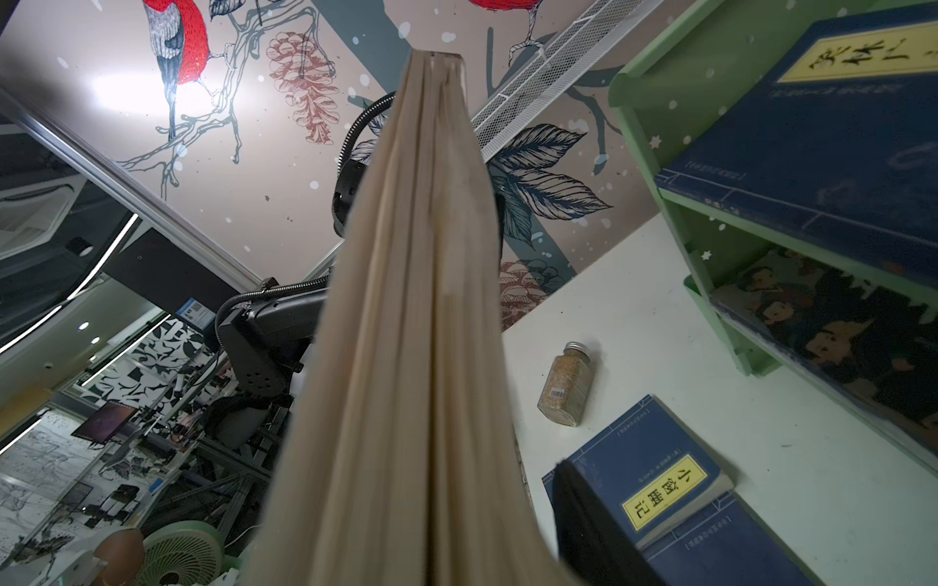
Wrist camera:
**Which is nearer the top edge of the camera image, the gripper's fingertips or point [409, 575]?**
the gripper's fingertips

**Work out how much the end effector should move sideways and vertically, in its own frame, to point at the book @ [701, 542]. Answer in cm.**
right 22.7 centimetres; down 25.7 centimetres

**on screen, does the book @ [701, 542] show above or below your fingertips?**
below

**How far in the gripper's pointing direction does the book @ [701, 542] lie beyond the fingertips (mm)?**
roughly 114 millimetres

